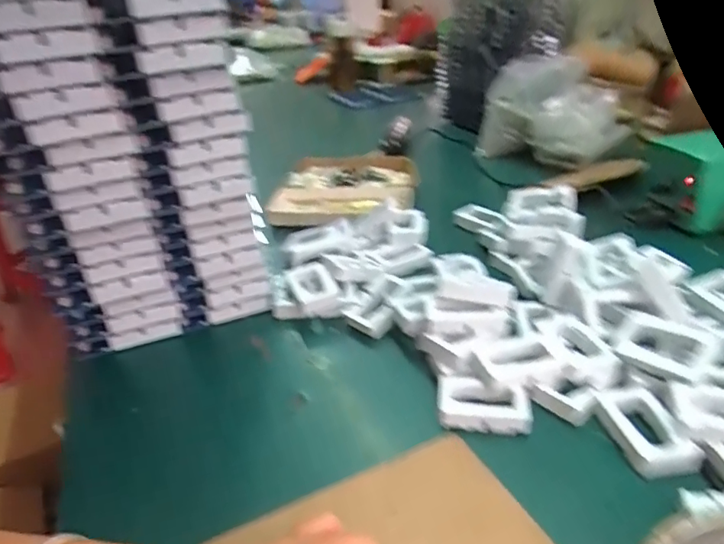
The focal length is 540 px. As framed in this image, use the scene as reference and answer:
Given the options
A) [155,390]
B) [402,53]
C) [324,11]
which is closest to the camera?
[155,390]

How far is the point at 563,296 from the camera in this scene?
0.478m

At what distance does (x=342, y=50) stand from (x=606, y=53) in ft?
2.090

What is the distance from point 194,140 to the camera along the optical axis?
0.430 m

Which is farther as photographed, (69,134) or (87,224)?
(87,224)

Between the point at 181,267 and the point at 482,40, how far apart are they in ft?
2.159

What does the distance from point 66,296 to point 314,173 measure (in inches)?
17.21

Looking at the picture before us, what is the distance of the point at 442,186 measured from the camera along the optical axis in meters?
0.992

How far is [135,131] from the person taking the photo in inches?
16.00

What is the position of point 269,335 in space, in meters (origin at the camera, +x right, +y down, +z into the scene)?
(-0.090, 0.062, 0.522)

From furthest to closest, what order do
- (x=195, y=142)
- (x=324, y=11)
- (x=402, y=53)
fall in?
(x=324, y=11), (x=402, y=53), (x=195, y=142)

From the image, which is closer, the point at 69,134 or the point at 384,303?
the point at 69,134

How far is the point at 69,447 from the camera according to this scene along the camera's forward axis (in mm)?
451

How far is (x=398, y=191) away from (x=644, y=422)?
0.486 metres

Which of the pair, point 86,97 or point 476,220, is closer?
point 86,97

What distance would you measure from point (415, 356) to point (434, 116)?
0.799m

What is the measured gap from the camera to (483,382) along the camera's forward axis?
0.406m

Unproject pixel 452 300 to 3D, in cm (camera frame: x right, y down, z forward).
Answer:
(7.5, 2.4, 44.9)

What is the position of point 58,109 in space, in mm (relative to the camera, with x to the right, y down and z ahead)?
(-211, -113, 377)

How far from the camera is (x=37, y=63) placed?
0.362m

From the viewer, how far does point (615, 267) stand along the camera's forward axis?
486 mm

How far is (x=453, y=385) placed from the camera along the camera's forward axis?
0.412 metres

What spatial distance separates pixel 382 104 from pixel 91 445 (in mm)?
1260
